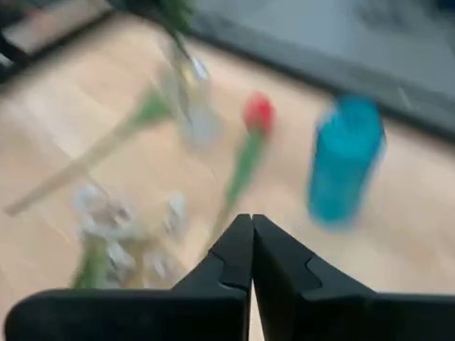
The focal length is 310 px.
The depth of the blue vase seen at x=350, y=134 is 9.1 in.
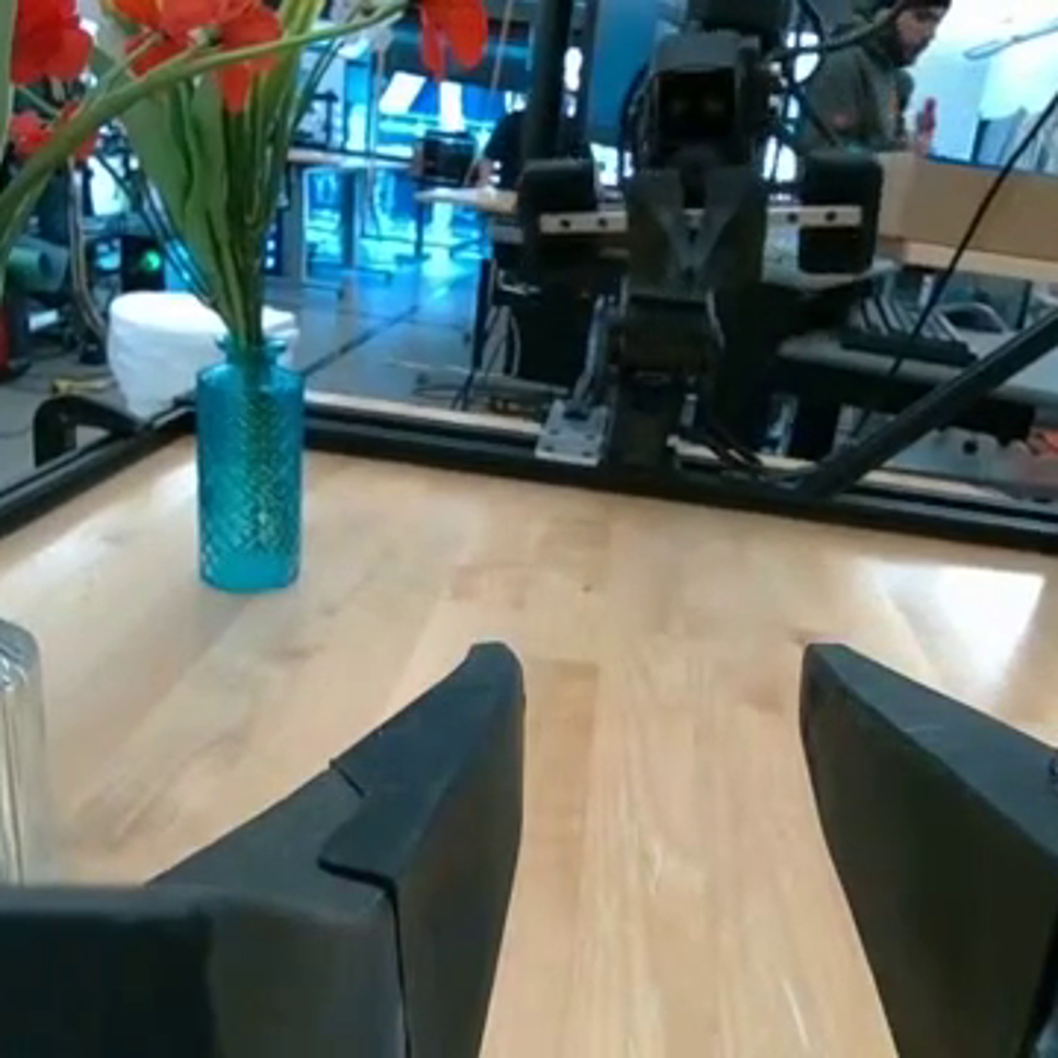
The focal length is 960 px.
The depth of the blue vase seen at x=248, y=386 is 19.1 in.
